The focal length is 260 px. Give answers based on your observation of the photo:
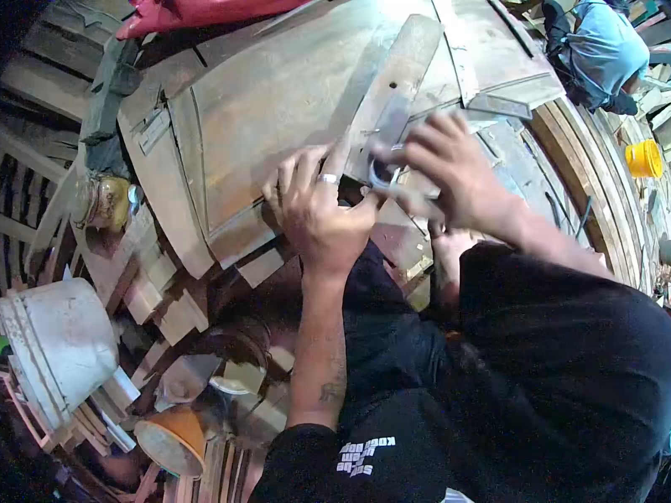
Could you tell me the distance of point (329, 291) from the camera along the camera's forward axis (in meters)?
0.271

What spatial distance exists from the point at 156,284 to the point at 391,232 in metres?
0.817

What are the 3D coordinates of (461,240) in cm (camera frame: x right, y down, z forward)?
(23.9, -2.1, 45.0)

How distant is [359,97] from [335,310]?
9.68 inches

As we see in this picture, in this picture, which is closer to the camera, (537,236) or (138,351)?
(537,236)

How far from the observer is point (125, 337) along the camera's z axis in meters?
0.610

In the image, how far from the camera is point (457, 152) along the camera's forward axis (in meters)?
0.203

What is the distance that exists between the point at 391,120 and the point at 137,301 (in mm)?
606

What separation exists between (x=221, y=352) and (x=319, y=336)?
57.5 cm

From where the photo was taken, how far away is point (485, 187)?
0.681ft

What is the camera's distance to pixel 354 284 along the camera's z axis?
1.417ft

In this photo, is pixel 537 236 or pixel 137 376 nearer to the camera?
pixel 537 236

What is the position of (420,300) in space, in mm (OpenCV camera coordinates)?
(169, 98, 491)

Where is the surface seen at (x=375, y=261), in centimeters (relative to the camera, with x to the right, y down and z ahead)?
(6.9, 1.7, 44.9)

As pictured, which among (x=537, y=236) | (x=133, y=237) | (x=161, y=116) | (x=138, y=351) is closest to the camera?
(x=537, y=236)

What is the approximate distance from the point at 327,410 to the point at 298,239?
23.3 cm

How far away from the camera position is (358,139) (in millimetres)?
243

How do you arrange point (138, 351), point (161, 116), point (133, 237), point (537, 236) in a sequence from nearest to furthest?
1. point (537, 236)
2. point (161, 116)
3. point (133, 237)
4. point (138, 351)

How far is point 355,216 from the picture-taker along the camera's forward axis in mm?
248

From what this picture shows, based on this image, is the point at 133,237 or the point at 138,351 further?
the point at 138,351

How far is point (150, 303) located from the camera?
0.459 m

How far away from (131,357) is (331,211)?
2.918 ft

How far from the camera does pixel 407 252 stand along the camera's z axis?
39.26 inches
